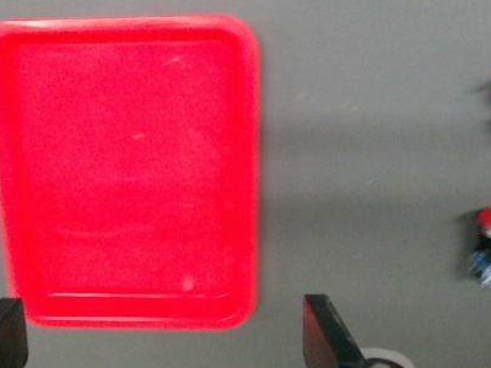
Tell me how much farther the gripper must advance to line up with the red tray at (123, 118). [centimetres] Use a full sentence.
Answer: The fingertips would draw even with the red tray at (123, 118) after a forward move of 33 centimetres.
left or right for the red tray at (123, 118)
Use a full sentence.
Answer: To reach the red tray at (123, 118), the hand has to go left.
